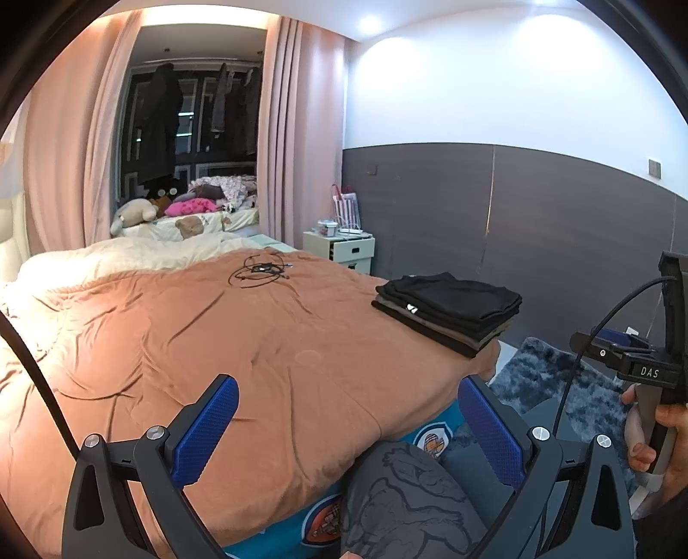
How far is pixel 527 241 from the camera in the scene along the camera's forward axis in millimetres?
1168

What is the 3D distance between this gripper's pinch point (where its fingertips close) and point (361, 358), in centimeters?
43.6

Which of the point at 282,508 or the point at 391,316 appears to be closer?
the point at 282,508

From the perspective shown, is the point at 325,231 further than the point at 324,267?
Yes

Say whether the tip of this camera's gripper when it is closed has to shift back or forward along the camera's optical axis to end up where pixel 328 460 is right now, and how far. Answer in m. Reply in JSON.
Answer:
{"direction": "forward", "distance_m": 0.192}

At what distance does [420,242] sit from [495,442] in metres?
1.76

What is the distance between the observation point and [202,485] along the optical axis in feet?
0.80

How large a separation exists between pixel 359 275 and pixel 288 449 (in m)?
0.78

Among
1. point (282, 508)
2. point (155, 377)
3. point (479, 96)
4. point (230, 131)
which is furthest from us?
point (230, 131)

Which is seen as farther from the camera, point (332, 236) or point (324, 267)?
point (332, 236)

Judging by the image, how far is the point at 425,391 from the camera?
0.47 m

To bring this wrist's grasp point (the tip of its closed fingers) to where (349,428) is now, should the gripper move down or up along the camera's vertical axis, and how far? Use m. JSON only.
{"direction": "down", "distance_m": 0.172}

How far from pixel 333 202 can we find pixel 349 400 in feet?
6.02

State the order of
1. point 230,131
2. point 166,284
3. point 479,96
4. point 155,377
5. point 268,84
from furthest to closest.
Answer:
point 230,131
point 268,84
point 479,96
point 166,284
point 155,377

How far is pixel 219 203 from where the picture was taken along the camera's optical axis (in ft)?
5.57

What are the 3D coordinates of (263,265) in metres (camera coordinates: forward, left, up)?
(1.079, 0.363, 0.136)

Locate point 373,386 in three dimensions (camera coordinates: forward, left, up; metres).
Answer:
(0.476, -0.047, -0.170)

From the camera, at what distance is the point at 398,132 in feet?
5.29

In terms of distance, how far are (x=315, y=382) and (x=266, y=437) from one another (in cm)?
15.5

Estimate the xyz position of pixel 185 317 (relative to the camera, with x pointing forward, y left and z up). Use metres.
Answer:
(0.671, 0.483, -0.062)

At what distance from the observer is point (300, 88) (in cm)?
152.9

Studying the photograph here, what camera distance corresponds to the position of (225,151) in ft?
6.90

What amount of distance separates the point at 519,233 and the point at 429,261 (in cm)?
65.7

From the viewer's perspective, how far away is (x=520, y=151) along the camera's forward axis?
104.6 centimetres

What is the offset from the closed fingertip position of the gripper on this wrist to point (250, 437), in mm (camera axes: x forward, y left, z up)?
(207, 148, -178)

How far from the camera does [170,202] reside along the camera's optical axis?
1.64 meters

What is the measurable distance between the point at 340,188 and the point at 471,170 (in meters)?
1.12
